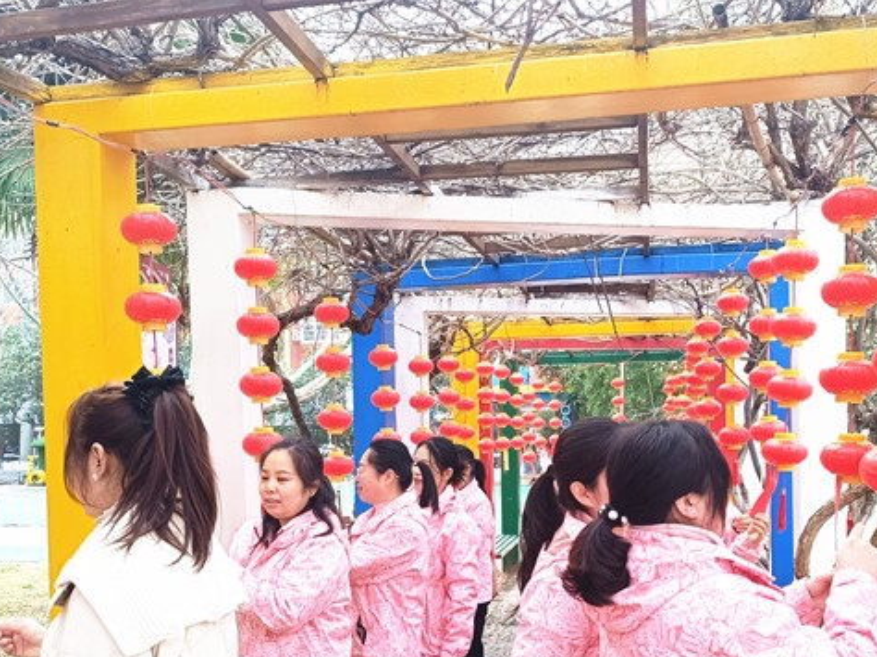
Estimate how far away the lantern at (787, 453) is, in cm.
397.0
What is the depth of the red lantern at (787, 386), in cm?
398.0
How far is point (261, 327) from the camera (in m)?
4.127
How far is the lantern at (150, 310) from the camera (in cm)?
312.0
